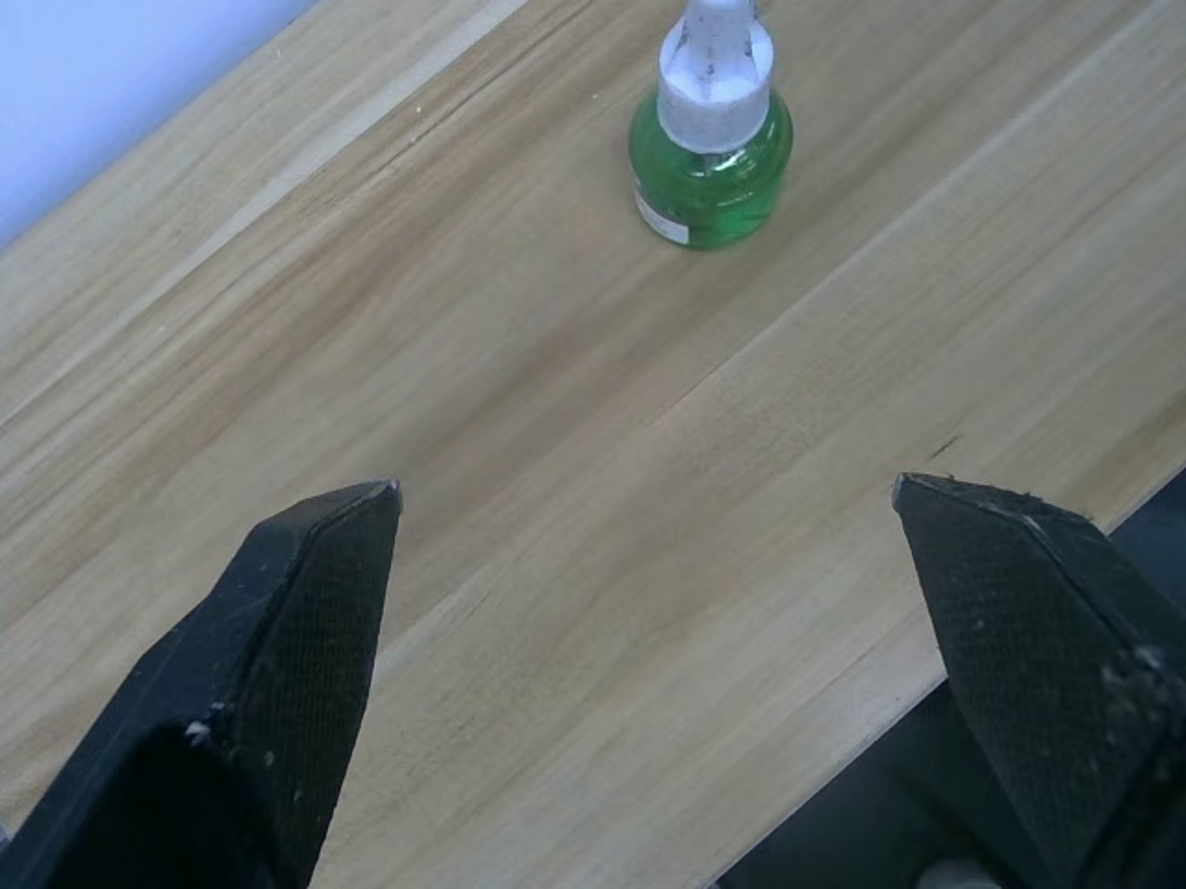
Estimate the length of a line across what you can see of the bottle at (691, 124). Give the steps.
Real size ~ 4.2 cm
Edges: (632, 124), (790, 124)
Size in the image = 790 - 632 = 158 px
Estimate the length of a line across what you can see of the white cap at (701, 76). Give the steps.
Real size ~ 2.5 cm
Edges: (660, 76), (769, 76)
Size in the image = 769 - 660 = 109 px
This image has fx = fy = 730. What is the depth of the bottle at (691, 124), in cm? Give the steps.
Distance = focal length * real size / size in the image = 730 * 4.2 / 158 = 19.4 cm
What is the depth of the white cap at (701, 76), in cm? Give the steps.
Distance = focal length * real size / size in the image = 730 * 2.5 / 109 = 16.7 cm
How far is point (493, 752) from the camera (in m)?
0.213
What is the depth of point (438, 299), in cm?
24.2
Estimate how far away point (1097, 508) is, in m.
0.200
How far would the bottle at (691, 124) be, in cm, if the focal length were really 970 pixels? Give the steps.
Distance = focal length * real size / size in the image = 970 * 4.2 / 158 = 25.8 cm
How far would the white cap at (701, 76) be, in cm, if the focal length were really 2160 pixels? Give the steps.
Distance = focal length * real size / size in the image = 2160 * 2.5 / 109 = 49.5 cm
